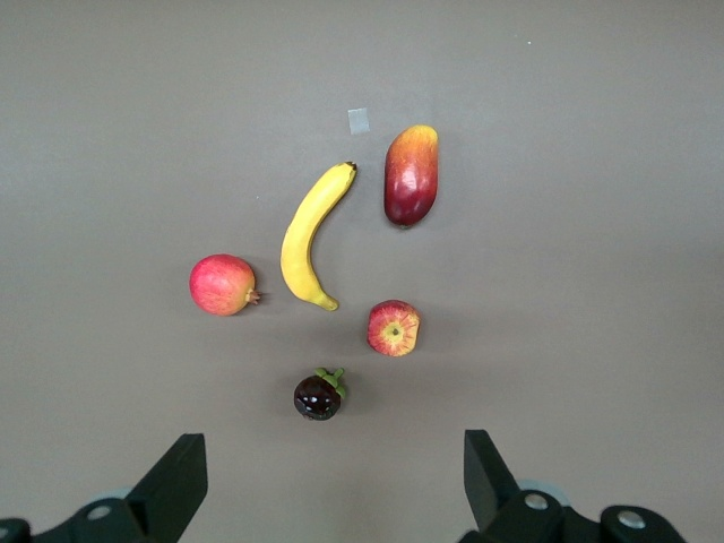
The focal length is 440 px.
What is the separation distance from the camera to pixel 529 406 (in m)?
0.594

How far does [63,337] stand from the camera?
0.606m

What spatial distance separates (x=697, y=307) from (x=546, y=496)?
602mm

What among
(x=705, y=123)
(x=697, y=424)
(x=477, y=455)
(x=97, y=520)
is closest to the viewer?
(x=97, y=520)

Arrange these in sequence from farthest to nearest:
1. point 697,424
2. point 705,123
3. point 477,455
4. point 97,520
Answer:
1. point 697,424
2. point 705,123
3. point 477,455
4. point 97,520

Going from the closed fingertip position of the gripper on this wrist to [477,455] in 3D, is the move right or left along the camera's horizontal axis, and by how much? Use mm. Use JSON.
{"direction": "right", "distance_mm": 44}

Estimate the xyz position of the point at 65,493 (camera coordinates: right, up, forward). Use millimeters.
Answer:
(-442, -320, 640)

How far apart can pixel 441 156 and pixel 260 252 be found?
0.868ft

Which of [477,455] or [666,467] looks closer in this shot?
[477,455]

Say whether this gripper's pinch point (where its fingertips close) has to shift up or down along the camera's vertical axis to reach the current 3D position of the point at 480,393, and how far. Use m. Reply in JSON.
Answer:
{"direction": "down", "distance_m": 0.096}

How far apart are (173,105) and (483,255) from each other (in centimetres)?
44.1

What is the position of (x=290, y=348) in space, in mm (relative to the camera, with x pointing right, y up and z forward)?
(-102, -99, 596)

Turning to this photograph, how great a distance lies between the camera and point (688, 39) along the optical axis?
0.522 meters

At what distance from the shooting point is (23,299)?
1.968 feet

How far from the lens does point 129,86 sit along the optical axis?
0.555 m

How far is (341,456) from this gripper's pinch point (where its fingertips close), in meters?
0.490

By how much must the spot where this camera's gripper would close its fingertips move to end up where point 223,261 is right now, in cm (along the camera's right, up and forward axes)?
(-16.3, 8.0, 37.1)

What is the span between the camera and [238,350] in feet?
1.965

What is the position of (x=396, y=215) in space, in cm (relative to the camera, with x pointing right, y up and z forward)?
(3.7, 7.2, 52.2)

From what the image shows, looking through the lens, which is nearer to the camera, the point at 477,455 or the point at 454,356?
the point at 477,455

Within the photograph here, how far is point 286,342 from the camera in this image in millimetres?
595

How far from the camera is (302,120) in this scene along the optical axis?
55.3 centimetres

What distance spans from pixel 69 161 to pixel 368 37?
41.9cm

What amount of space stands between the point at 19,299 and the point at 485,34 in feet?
2.321

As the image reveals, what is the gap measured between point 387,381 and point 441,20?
1.521 feet

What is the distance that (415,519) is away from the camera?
624 mm
